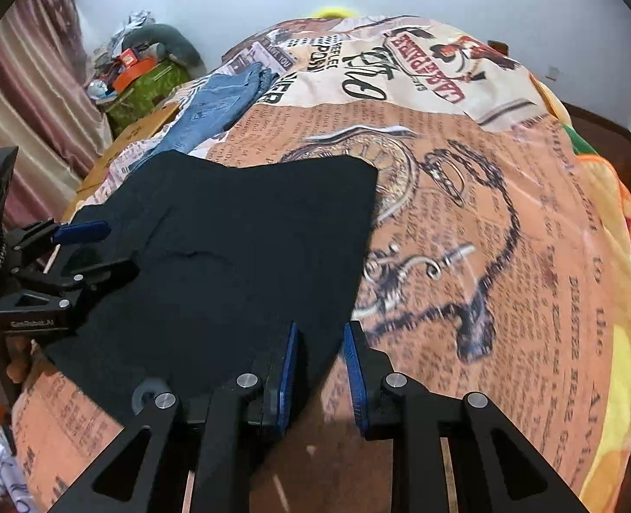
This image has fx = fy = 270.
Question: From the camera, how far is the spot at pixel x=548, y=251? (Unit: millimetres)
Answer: 151 millimetres

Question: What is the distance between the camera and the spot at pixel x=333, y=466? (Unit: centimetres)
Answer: 8.8 centimetres

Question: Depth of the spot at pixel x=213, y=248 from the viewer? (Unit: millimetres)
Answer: 161 millimetres

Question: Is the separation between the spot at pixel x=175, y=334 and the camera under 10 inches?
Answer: yes

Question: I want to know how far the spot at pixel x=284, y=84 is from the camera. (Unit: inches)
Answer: 13.2 inches

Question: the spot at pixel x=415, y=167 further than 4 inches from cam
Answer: yes

